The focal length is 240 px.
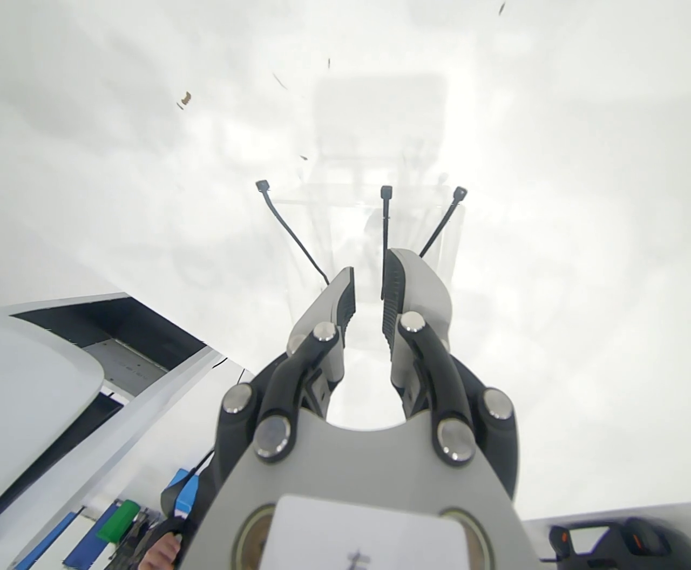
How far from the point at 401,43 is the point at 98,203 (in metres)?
0.25

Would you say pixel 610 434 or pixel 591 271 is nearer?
pixel 591 271

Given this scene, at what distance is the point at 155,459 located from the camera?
274.6cm

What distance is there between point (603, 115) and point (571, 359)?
156 millimetres

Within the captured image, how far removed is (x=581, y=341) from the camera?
0.17 meters

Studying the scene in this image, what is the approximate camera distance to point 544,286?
0.499 feet

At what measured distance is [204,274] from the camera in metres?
0.21

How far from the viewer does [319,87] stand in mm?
125

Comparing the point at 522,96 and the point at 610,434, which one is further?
the point at 610,434

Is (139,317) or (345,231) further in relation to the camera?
(139,317)

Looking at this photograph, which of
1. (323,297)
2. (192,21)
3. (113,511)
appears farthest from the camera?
(113,511)

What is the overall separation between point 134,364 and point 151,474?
409.9cm

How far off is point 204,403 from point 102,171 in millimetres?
2471

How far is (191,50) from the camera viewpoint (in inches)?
5.06

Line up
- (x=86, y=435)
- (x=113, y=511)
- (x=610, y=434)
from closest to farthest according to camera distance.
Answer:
(x=610, y=434) < (x=86, y=435) < (x=113, y=511)

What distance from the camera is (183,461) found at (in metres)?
2.64

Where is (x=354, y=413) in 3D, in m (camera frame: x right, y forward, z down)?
(-0.013, 0.259, 0.158)

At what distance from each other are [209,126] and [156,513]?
20.535 ft

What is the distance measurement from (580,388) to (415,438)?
0.20m

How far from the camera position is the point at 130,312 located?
526 millimetres

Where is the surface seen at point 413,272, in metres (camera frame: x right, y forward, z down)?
(0.021, 0.105, 0.002)

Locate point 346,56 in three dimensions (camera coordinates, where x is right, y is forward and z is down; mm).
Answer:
(-9, 117, -102)

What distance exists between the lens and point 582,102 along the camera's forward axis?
0.11 m
